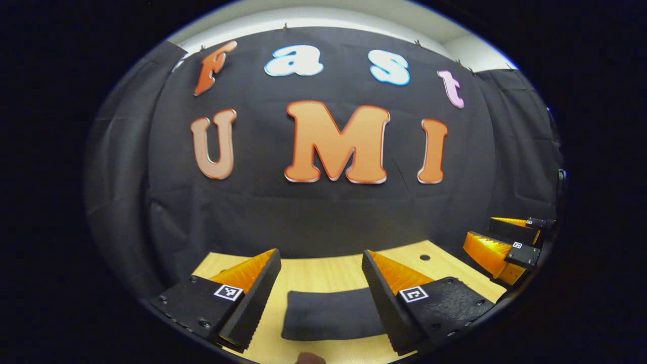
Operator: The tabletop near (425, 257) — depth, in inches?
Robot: 22.6 in, roughly.
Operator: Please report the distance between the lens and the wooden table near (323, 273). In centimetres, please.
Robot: The depth is 51.7 cm.
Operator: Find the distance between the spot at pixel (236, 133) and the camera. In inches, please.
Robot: The depth is 20.0 in.
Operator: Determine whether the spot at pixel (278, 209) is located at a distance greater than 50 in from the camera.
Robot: No.
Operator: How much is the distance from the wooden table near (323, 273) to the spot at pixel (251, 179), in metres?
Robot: Estimated: 0.478 m.
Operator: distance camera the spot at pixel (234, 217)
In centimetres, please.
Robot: About 59.4 cm.
